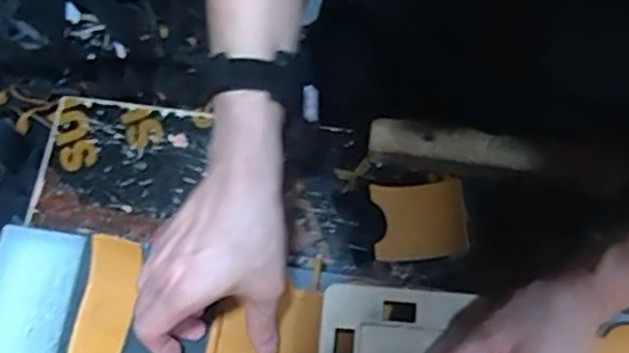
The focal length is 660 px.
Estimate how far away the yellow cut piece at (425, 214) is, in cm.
56.5
